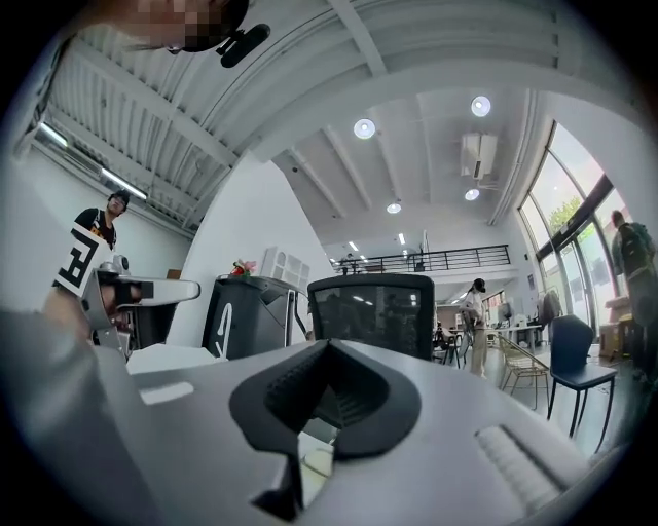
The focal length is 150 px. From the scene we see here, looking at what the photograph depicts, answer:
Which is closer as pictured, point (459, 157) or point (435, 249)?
point (459, 157)

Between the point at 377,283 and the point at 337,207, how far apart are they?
6057 millimetres

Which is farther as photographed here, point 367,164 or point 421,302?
point 367,164

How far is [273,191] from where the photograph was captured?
8.675 ft

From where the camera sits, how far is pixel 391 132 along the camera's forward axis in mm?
3085

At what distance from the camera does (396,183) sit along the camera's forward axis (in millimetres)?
4488

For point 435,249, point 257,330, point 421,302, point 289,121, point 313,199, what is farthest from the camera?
point 313,199

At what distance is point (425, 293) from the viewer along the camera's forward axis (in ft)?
1.276

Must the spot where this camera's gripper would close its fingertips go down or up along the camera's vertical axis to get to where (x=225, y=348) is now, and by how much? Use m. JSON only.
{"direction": "down", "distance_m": 0.297}

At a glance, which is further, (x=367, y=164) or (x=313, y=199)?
(x=313, y=199)

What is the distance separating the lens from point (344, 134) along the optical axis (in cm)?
348.7

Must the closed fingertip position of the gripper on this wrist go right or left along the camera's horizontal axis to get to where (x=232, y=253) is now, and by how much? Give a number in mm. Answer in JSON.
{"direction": "left", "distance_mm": 840}

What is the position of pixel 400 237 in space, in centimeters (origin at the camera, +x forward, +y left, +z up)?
(581.7, -283.5, 103.3)

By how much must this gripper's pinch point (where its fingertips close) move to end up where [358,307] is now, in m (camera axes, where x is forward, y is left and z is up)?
(0.404, -0.106, -0.096)

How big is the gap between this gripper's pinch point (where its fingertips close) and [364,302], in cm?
41.3

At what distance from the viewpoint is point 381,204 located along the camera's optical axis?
18.236 feet

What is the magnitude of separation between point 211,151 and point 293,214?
6.253 feet

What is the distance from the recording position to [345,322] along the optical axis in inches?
21.54

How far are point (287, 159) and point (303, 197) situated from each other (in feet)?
5.598

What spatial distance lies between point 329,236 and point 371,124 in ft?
15.302

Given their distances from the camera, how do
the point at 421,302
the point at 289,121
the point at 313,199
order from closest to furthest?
the point at 421,302 → the point at 289,121 → the point at 313,199

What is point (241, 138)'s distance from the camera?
4.611ft

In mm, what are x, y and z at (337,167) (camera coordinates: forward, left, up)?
(4570, -283, 3108)

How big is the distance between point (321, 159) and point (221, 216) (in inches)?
172.68

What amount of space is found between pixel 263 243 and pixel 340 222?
4.860 m

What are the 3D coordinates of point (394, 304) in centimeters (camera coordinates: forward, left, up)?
(43.9, -19.6, -12.3)

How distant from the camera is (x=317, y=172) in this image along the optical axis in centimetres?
479.3
